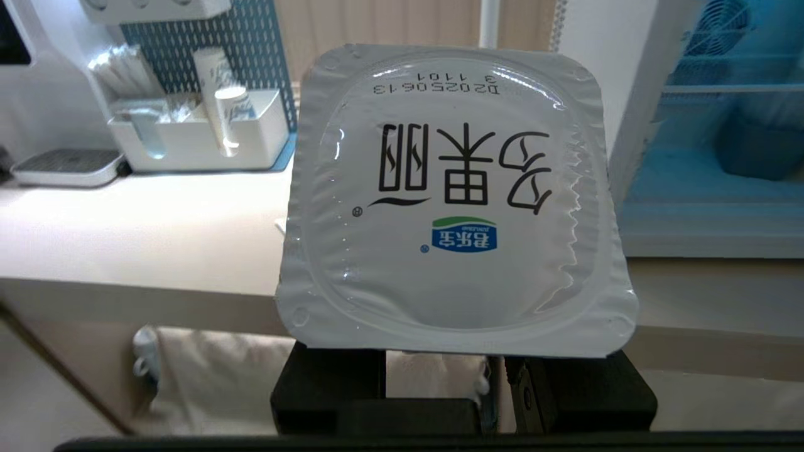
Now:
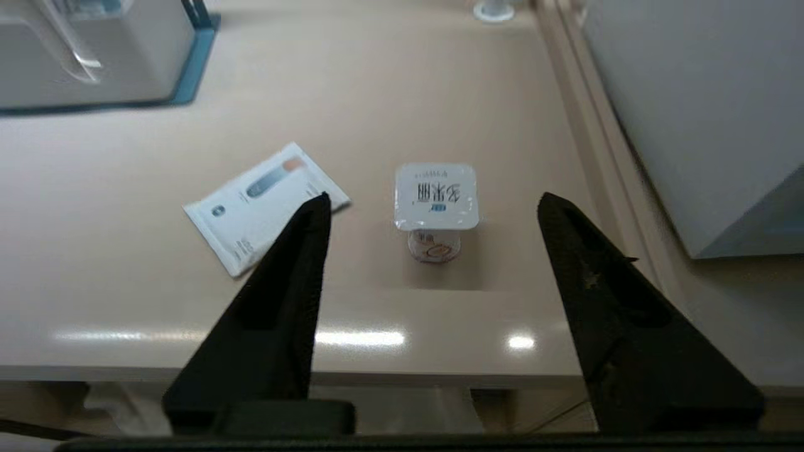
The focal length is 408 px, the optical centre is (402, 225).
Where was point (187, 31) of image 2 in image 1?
[285, 132]
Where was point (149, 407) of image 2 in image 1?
[198, 414]
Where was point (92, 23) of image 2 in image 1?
[240, 122]
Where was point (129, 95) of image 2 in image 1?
[247, 165]
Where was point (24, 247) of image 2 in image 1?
[182, 237]
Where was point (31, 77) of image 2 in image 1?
[196, 152]
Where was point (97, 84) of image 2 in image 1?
[230, 157]
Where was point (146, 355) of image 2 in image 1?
[248, 289]
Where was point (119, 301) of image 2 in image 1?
[234, 264]
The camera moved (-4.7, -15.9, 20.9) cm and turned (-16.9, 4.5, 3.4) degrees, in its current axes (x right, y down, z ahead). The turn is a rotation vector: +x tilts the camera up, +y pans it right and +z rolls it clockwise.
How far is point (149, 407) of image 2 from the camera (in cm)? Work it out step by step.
Match in image 1: (198, 414)
Lens distortion: small
With the camera's turn undone = (198, 414) rotated by (16.9, -4.5, -3.4) degrees = (185, 298)
Shift in y = 298 − 407 = -109 px
Pixels from centre = 298 − 225 = 73 px
Depth = (focal length × move down − pixels from centre × move ahead) ÷ shift = (408 × (-15.9) − 73 × 20.9) ÷ (-109) = (-6487.2 − 1525.7) ÷ (-109) = -8012.9 ÷ (-109) = 73.5 cm
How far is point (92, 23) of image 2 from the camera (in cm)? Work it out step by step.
Match in image 1: (240, 122)
Lens distortion: small
With the camera's turn undone = (240, 122) rotated by (16.9, -4.5, -3.4) degrees = (166, -15)
Shift in x = 166 − 92 = 74 px
Pixels from centre = 166 − 402 = -236 px
Depth = (focal length × move right − pixels from centre × move ahead) ÷ shift = (408 × (-4.7) − (-236) × 20.9) ÷ 74 = (-1917.6 − (-4932.4)) ÷ 74 = 3014.8 ÷ 74 = 40.7 cm
